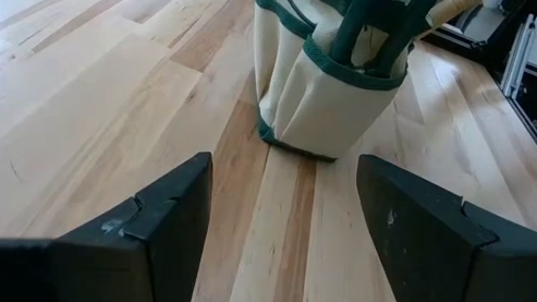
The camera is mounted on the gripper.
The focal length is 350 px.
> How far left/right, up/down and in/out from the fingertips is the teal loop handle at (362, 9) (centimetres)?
You'd move 5.4 cm to the right, 4.2 cm up and 12.3 cm forward.
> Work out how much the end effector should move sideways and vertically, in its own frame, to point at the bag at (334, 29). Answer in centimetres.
Aligning the claw with the bag at (334, 29) in the gripper's frame takes 4.3 cm to the right and 2.8 cm up.
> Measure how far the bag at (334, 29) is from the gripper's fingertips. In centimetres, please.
approx 15.0 cm
